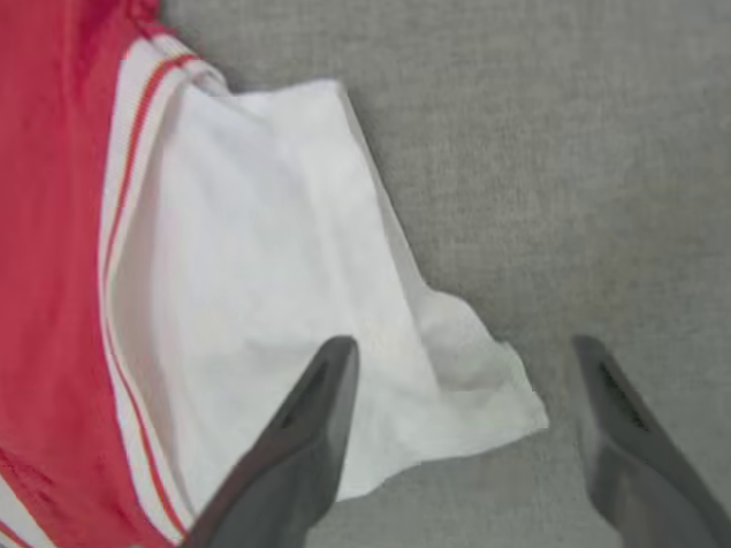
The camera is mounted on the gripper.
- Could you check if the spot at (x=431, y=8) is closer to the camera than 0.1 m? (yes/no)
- No
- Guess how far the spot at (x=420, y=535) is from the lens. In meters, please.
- 0.175 m
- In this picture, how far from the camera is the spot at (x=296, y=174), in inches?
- 6.4 in
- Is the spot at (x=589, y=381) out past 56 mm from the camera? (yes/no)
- Yes
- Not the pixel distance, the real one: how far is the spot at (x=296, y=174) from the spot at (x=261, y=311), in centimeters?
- 3.9 cm
